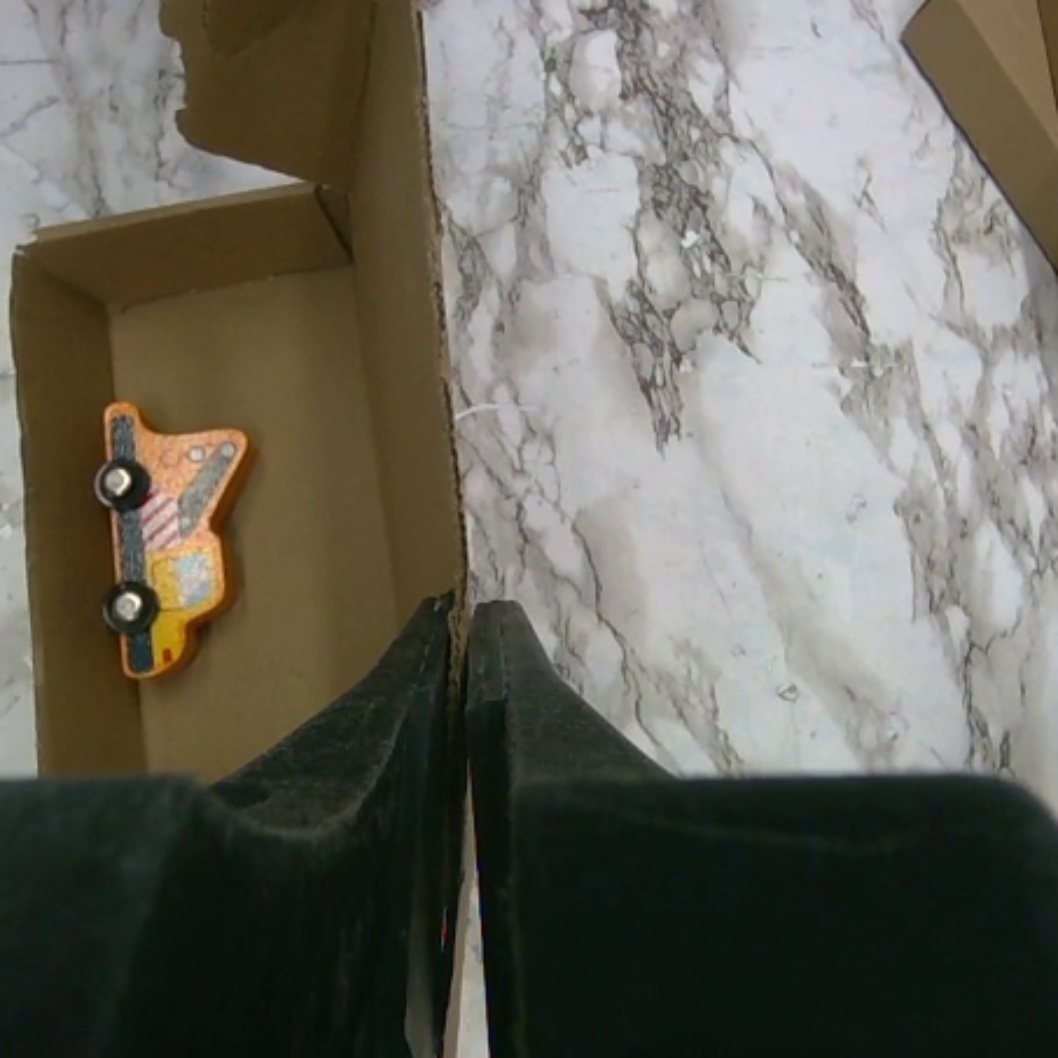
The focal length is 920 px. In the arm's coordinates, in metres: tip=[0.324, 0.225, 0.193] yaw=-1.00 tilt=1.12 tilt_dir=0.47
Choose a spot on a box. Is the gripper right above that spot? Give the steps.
Box: pixel (267, 311)
Spot straight below the gripper: (384, 668)
Gap right in the image ≈ -0.045 m
Gap up in the image ≈ 0.121 m
Image right, in the arm's axes = (cos(yaw), sin(yaw)) = (cos(-1.00), sin(-1.00)) = (0.540, -0.841)
Image up, in the arm's axes = (-sin(yaw), cos(yaw)) = (0.841, 0.540)
Move = gap right × image right + gap up × image up = -0.045 × (0.540, -0.841) + 0.121 × (0.841, 0.540) = (0.077, 0.103) m
New position = tip + move = (0.324, 0.225) + (0.077, 0.103) = (0.401, 0.328) m
Distance to move = √(0.077² + 0.103²) = 0.129 m
Lined up (within 0.02 m)? 0.129 ≥ 0.02, so no
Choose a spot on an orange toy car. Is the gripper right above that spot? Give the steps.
Orange toy car: pixel (164, 486)
Spot straight below the gripper: (384, 668)
Gap right in the image ≈ -0.072 m
Gap up in the image ≈ 0.056 m
Image right, in the arm's axes = (cos(yaw), sin(yaw)) = (cos(-1.00), sin(-1.00)) = (0.540, -0.841)
Image up, in the arm's axes = (-sin(yaw), cos(yaw)) = (0.841, 0.540)
Move = gap right × image right + gap up × image up = -0.072 × (0.540, -0.841) + 0.056 × (0.841, 0.540) = (0.008, 0.091) m
New position = tip + move = (0.324, 0.225) + (0.008, 0.091) = (0.332, 0.316) m
Distance to move = √(0.008² + 0.091²) = 0.091 m
Lined up (within 0.02 m)? 0.091 ≥ 0.02, so no
